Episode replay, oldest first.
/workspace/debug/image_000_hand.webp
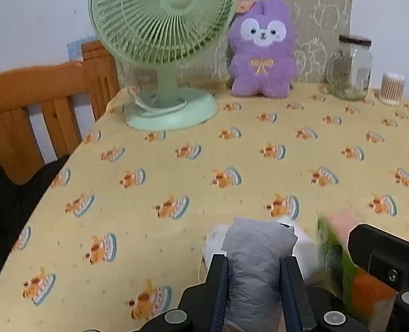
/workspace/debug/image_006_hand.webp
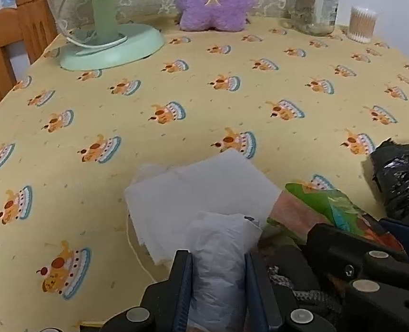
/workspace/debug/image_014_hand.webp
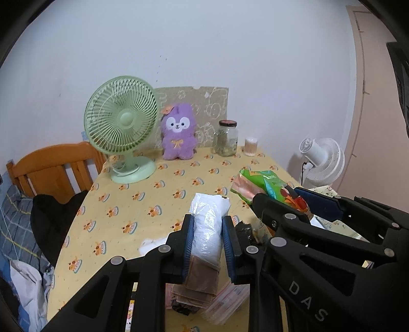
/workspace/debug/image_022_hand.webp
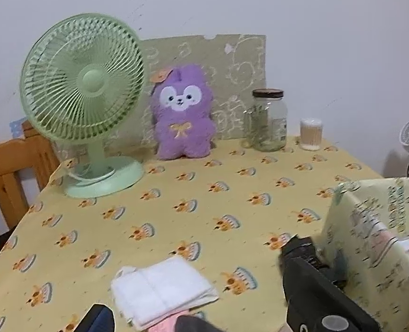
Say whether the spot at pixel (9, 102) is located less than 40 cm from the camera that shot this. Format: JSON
{"result": false}
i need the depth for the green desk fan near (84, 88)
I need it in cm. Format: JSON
{"result_cm": 40.6}
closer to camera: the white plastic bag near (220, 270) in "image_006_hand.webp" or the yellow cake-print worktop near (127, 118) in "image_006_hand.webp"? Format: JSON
{"result": "white plastic bag"}
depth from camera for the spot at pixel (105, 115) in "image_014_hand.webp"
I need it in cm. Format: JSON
{"result_cm": 30.4}
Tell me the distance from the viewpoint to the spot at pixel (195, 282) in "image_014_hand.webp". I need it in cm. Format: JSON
{"result_cm": 8.5}
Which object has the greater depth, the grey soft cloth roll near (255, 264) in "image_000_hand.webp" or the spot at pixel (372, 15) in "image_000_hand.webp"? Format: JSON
{"result": "spot at pixel (372, 15) in \"image_000_hand.webp\""}
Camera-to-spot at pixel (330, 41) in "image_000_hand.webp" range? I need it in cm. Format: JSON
{"result_cm": 58.8}
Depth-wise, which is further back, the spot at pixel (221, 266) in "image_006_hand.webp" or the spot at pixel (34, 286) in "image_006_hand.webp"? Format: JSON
{"result": "spot at pixel (34, 286) in \"image_006_hand.webp\""}
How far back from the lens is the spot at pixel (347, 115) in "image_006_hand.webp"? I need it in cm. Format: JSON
{"result_cm": 28.5}
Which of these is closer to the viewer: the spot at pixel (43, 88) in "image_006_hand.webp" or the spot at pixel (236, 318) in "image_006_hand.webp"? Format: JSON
{"result": "spot at pixel (236, 318) in \"image_006_hand.webp\""}
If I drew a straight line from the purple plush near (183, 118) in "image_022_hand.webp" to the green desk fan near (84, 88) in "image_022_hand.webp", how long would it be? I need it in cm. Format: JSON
{"result_cm": 26.1}
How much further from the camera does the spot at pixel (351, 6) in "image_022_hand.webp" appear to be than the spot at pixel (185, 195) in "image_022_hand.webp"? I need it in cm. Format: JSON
{"result_cm": 17.5}
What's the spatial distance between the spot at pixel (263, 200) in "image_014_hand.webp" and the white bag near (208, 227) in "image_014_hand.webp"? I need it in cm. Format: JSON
{"result_cm": 4.5}
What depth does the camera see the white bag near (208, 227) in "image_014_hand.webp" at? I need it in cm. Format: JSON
{"result_cm": 11.3}
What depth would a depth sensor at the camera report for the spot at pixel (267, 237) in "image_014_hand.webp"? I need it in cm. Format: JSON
{"result_cm": 25.8}
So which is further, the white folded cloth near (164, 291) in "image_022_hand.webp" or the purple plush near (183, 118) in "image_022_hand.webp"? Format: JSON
{"result": "purple plush"}
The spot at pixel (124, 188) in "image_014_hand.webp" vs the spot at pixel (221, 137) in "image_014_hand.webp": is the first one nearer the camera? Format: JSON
{"result": true}
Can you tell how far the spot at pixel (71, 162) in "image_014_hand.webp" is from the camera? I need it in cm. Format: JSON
{"result_cm": 56.7}
